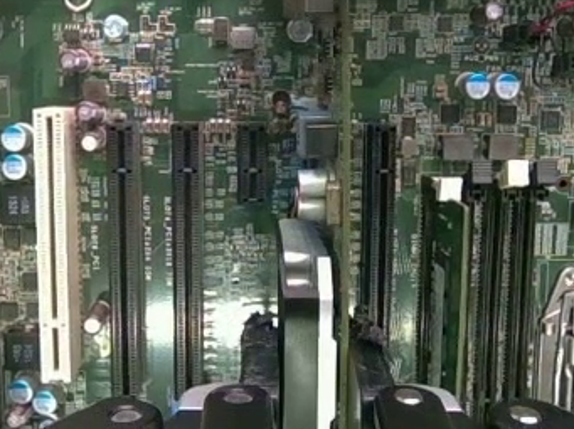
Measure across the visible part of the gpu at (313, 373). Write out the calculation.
Actual span ≈ 1.0 cm
Opposite edges: (282, 374), (336, 373)
Span in the image = √((336 − 282)² + (374 − 373)²) = 54 px
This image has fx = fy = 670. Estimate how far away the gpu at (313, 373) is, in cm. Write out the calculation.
Distance from the camera = focal length × actual span ÷ span in the image = 670 × 1.0 ÷ 54 = 12.4 cm
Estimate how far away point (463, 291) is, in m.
0.199
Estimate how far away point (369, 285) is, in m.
0.219
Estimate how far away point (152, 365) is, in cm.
22.0
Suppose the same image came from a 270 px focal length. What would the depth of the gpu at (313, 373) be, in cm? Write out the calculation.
Distance from the camera = focal length × actual span ÷ span in the image = 270 × 1.0 ÷ 54 = 5.0 cm
